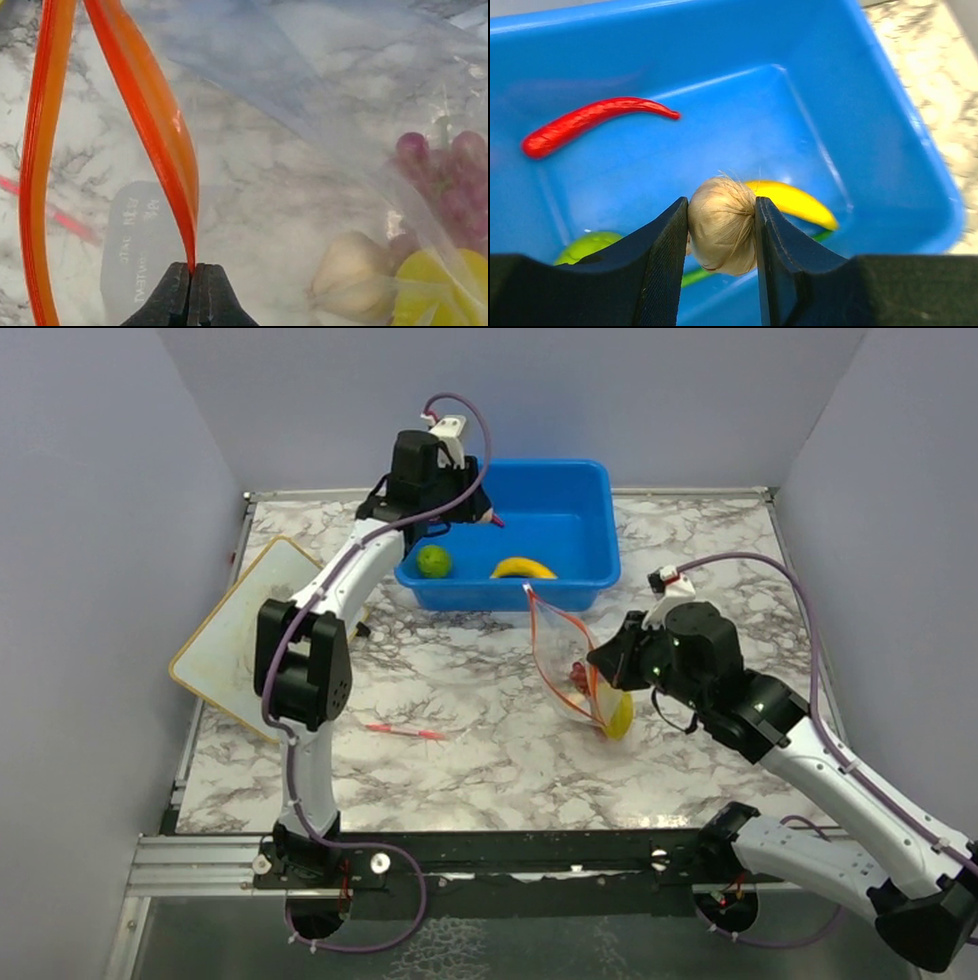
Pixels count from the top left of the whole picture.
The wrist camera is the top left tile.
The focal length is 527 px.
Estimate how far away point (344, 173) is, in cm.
35.7
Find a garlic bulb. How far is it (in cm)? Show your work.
Location: (351, 279)
Opposite edges: (345, 317), (370, 237)
Apparent span = √((370 − 345)² + (317 − 237)²) = 84 px
True span ≈ 5.4 cm
Depth = focal length × true span ÷ apparent span = 527 × 5.4 ÷ 84 = 33.9 cm
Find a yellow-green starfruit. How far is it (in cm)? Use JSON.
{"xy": [448, 315], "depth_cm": 27.8}
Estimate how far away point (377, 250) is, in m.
0.34
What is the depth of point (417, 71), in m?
0.34
